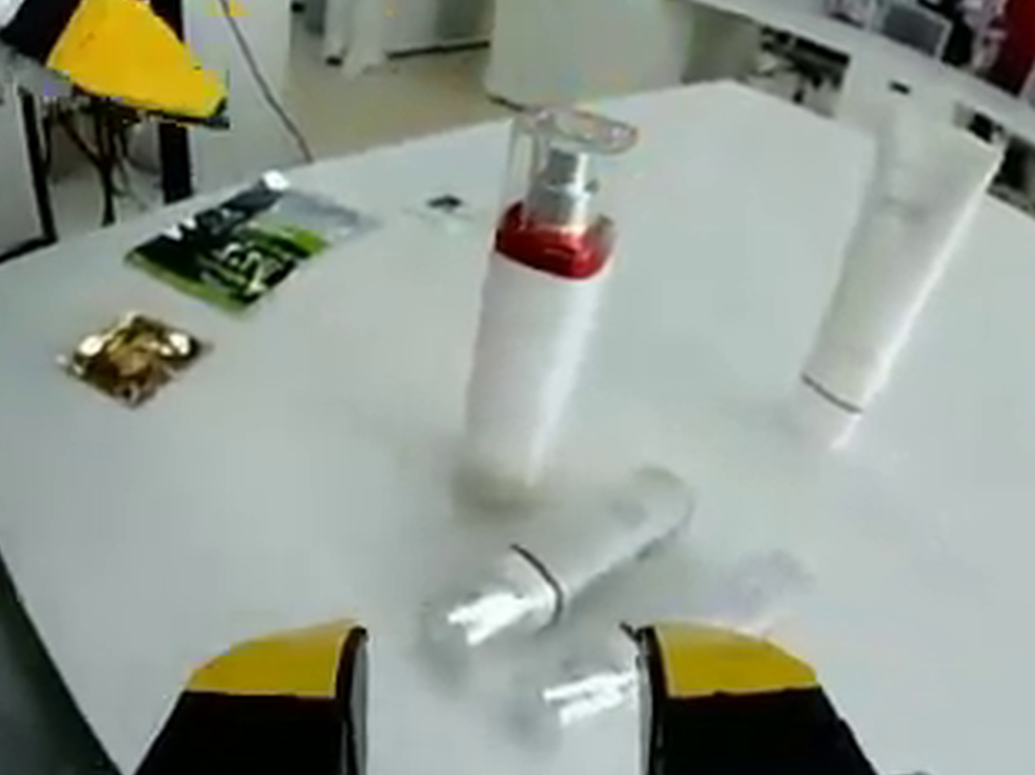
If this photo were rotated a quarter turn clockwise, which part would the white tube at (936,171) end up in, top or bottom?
bottom
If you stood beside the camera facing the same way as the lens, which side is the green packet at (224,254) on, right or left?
left
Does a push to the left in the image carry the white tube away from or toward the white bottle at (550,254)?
toward
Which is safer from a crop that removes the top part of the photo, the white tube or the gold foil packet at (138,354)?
the gold foil packet
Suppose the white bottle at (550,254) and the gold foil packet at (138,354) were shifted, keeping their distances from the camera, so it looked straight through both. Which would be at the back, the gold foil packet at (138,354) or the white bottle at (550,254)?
the gold foil packet
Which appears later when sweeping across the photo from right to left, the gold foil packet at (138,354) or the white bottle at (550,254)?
the gold foil packet
